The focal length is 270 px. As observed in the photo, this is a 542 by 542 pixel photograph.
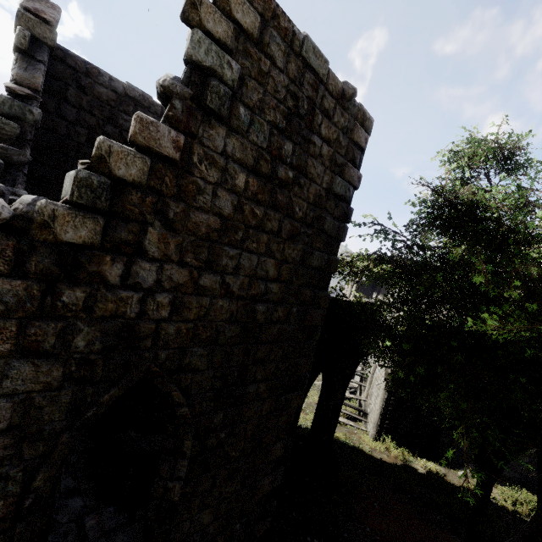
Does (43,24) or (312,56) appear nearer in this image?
(312,56)

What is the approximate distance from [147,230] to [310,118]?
3.58 metres

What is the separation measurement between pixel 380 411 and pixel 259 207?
13.1 m

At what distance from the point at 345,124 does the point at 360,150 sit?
2.70 ft

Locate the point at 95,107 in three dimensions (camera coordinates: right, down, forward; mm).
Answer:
(-4678, -4340, 7215)

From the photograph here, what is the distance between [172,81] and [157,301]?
2.74 meters

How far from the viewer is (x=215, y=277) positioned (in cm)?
427

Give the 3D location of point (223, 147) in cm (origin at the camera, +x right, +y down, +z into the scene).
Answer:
(-68, -178, 391)

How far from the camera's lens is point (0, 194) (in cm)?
319

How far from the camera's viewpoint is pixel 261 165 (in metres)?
4.43

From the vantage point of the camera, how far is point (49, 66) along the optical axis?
6469mm

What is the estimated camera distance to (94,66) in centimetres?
703

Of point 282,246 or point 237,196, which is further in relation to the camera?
point 282,246

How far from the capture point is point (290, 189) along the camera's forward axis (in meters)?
5.00

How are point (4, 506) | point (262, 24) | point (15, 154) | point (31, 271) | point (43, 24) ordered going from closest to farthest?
point (31, 271), point (4, 506), point (262, 24), point (15, 154), point (43, 24)

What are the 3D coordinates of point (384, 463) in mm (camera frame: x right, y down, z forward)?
(4895, 8342, 11734)

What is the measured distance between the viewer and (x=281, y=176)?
15.7ft

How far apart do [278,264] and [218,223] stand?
61.0 inches

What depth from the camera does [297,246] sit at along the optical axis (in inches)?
215

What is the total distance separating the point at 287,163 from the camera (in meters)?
4.81

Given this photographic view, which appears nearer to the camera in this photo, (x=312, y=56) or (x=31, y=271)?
(x=31, y=271)

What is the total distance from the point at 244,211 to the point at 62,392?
11.0 feet

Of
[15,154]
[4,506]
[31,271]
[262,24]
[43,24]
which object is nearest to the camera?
[31,271]
